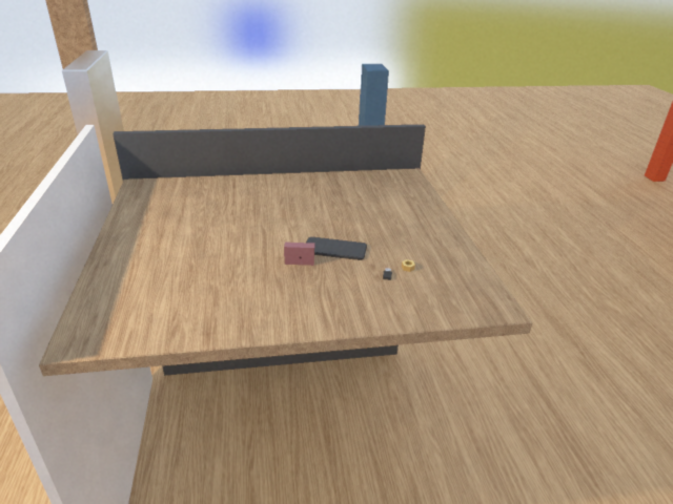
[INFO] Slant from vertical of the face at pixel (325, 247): 90°
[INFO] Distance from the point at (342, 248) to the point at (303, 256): 11 cm
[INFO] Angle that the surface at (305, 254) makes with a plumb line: 1°
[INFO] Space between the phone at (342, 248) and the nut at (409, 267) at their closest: 9 cm
